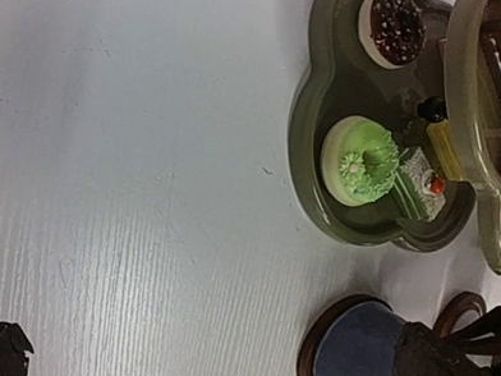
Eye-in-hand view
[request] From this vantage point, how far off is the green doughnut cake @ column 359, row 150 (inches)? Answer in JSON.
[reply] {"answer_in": 12.0}
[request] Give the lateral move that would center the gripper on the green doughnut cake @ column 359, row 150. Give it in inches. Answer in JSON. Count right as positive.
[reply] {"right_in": 4.2}
